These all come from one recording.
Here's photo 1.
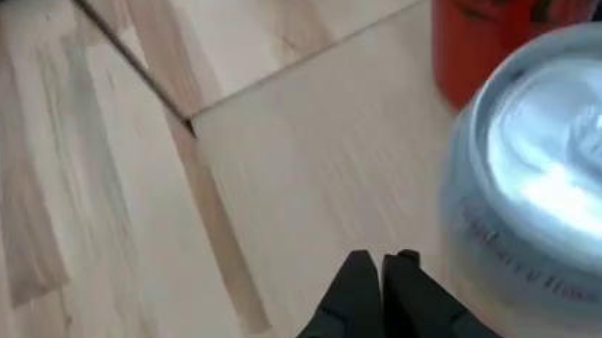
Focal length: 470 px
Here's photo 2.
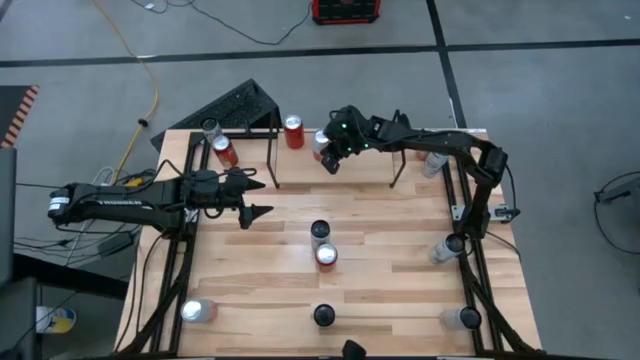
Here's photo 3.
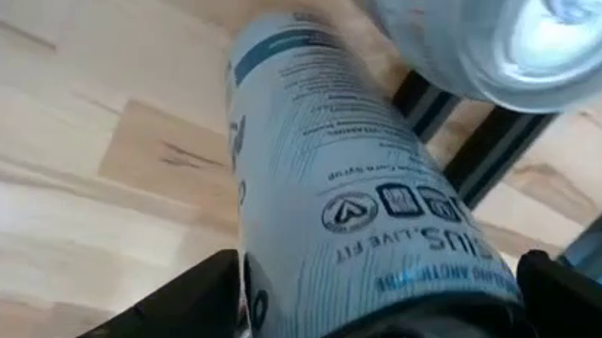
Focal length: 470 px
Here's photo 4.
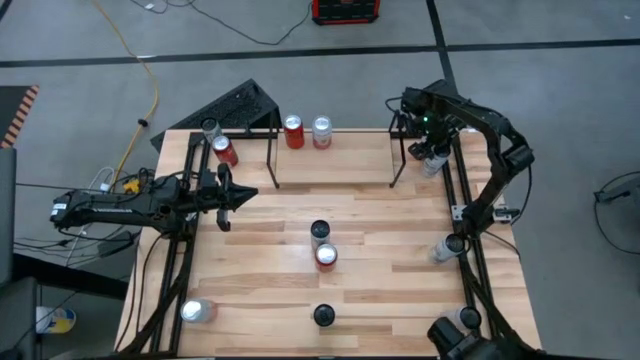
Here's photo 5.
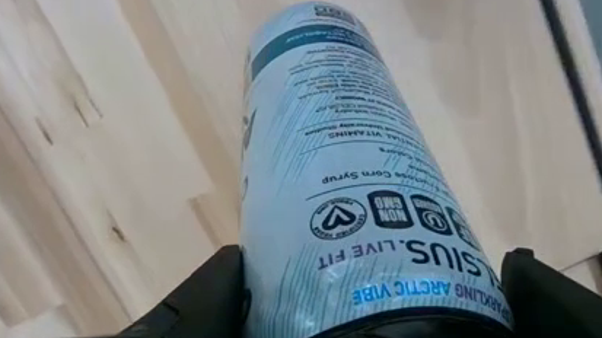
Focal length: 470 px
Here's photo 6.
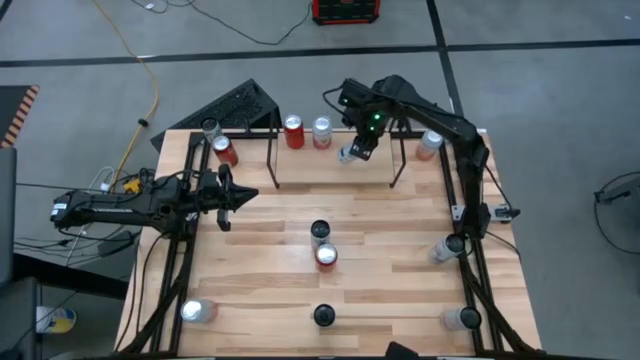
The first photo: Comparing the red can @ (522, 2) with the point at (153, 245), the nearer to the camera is the red can @ (522, 2).
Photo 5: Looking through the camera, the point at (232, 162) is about 12.6 inches away.
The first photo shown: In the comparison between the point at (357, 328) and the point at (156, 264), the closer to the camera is the point at (357, 328).
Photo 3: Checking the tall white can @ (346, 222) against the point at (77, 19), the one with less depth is the tall white can @ (346, 222).
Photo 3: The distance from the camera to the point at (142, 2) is 7.3 inches.
